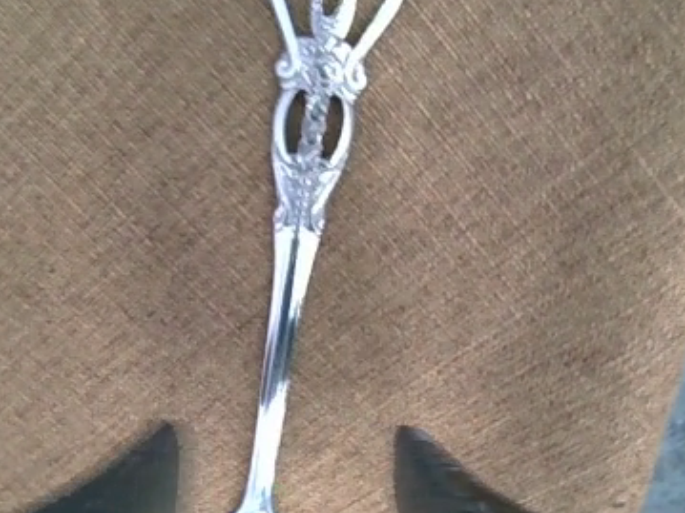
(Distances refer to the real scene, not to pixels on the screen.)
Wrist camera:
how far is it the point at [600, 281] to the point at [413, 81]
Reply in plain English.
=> Somewhere around 2.2 in.
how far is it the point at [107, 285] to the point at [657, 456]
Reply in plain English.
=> Somewhere around 5.1 in.
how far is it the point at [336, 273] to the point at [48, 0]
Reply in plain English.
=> Somewhere around 3.0 in.
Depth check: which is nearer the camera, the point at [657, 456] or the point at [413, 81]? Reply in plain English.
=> The point at [413, 81], I think.
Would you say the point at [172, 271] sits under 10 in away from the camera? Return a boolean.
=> True
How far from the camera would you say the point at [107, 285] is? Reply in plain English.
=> The point at [107, 285] sits about 6.2 in away.
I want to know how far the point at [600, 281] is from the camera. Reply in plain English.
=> It's 6.1 in away.
